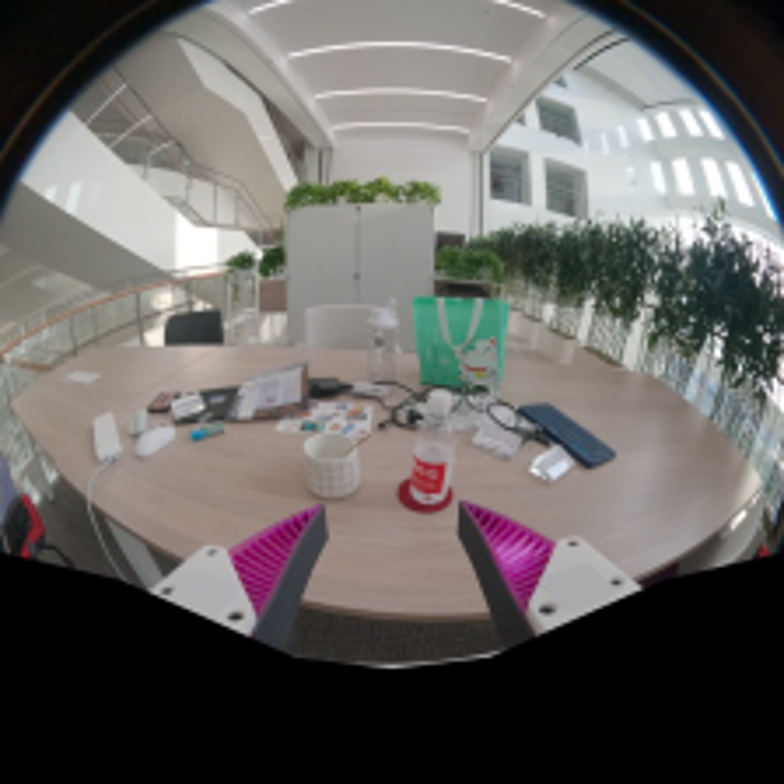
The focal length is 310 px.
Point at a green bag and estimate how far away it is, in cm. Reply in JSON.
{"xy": [460, 341], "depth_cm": 79.7}
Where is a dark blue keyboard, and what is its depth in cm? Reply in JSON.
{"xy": [575, 439], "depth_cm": 60.1}
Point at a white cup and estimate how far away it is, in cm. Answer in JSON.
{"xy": [337, 474], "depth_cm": 42.9}
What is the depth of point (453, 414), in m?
0.712
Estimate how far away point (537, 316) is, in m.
3.951
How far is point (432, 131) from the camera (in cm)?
527.3
